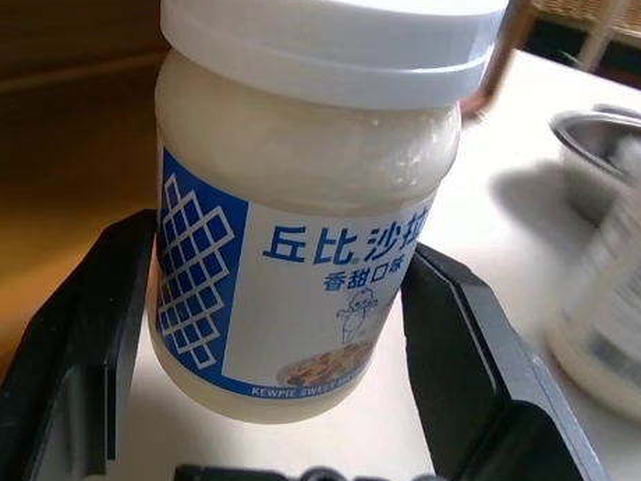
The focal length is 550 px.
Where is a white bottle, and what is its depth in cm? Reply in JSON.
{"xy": [332, 46], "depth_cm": 6.7}
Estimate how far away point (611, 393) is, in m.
0.213
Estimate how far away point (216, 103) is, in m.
0.080
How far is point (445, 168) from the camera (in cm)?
8.8
